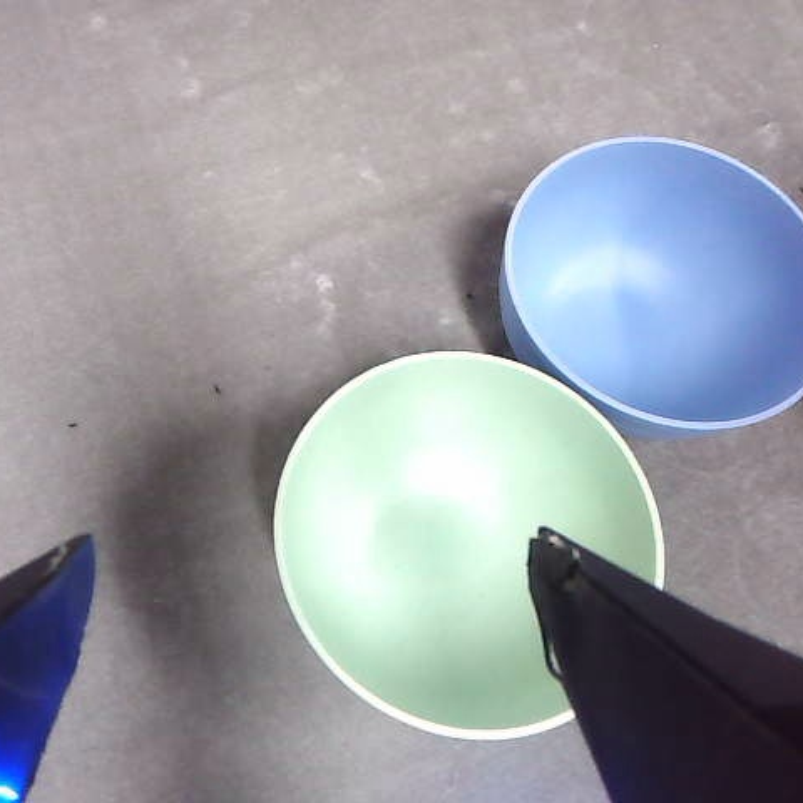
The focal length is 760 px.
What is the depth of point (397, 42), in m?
0.498
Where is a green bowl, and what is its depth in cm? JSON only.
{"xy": [425, 472], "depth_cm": 37.2}
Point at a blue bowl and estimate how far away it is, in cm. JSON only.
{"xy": [666, 280], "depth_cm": 41.3}
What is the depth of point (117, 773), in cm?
33.2
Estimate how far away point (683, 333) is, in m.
0.402
